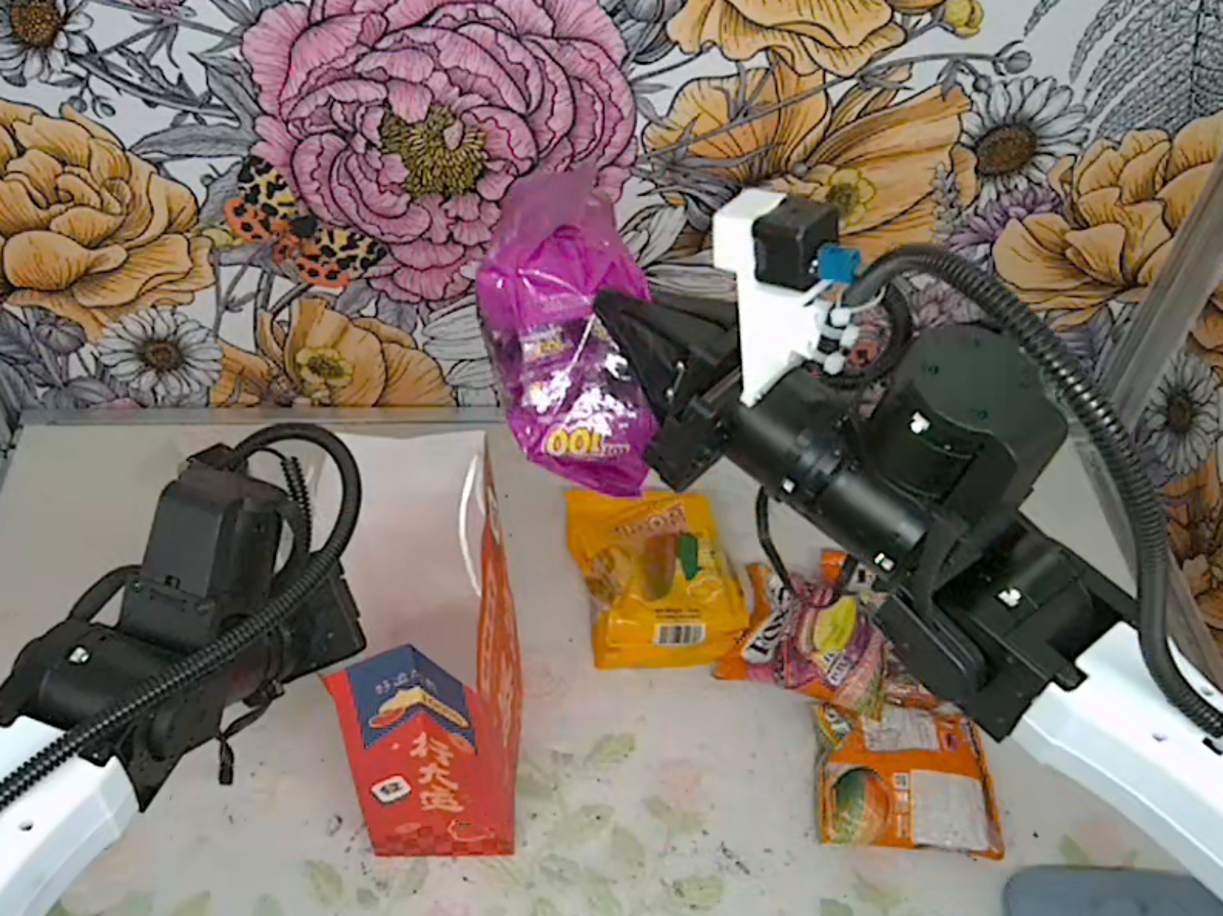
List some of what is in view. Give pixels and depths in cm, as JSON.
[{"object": "grey blue oval pad", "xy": [1032, 899], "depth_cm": 89.6}]
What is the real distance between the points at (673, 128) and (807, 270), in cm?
57.4
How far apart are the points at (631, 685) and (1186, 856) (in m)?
0.572
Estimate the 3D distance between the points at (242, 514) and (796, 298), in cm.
28.2
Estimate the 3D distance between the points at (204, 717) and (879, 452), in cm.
33.1
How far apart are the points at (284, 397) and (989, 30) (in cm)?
75.7
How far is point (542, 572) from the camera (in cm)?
111.2
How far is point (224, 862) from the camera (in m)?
0.926
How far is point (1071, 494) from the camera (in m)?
1.203
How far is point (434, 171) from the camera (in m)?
1.060
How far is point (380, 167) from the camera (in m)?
1.049
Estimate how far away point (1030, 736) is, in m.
0.507
